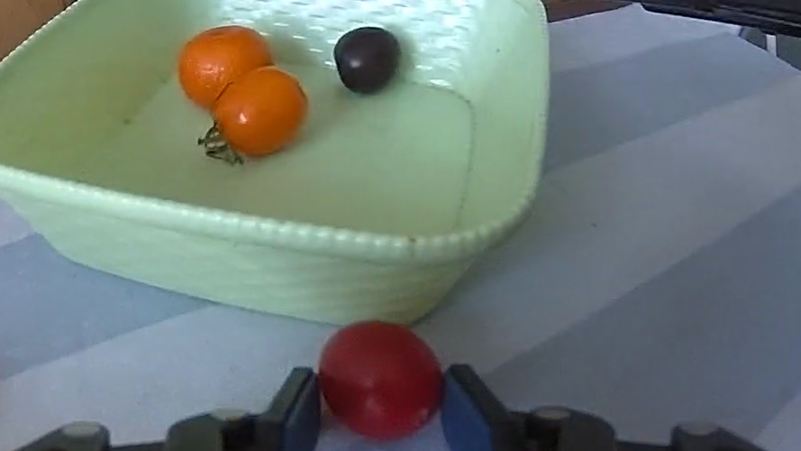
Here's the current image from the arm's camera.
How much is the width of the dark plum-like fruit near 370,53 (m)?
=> The width across the dark plum-like fruit near 370,53 works out to 0.027 m.
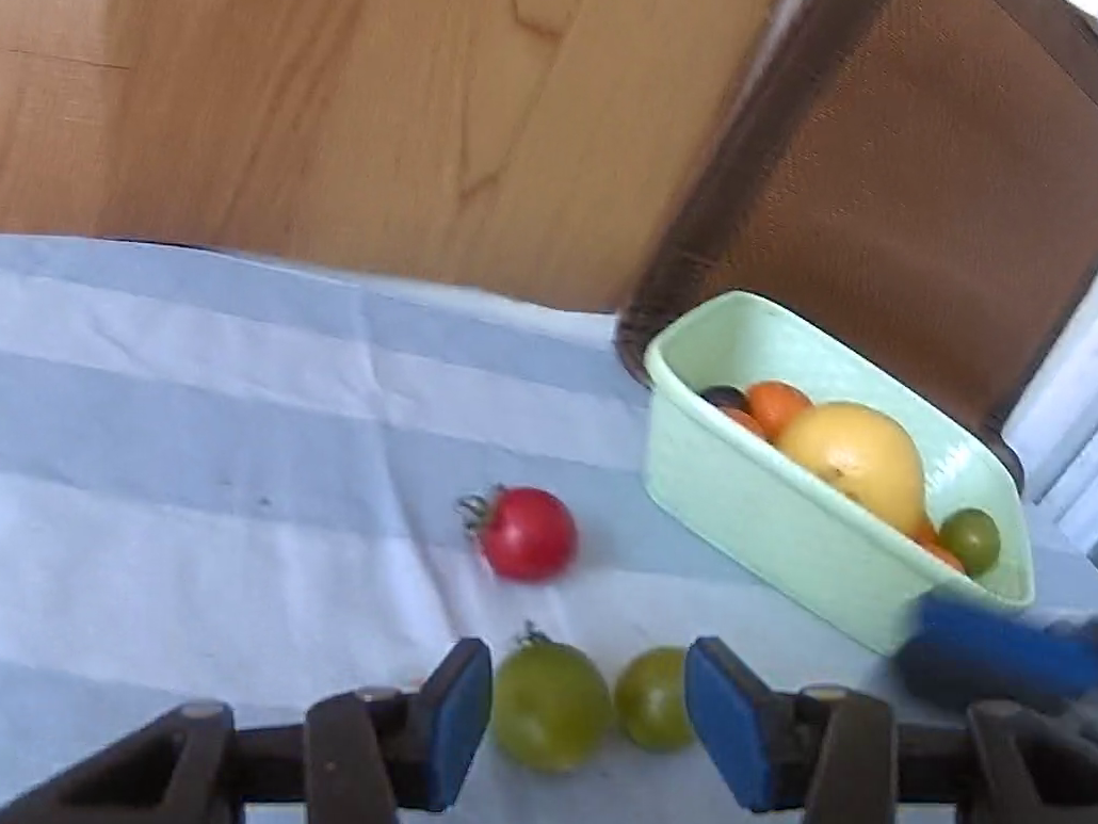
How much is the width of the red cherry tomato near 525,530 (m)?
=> The width across the red cherry tomato near 525,530 works out to 0.027 m.
